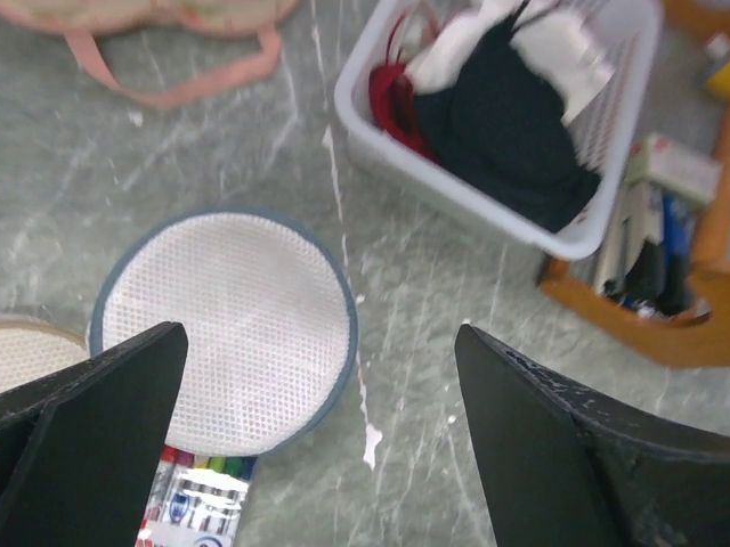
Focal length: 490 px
Q: Measured horizontally, which side edge of the photo is a longer distance from the bag at <64, 23>: left or right?
A: right
Q: If the image were mirrored left to right before planning, on which side, left or right, would the bag at <64, 23> appear?
A: right
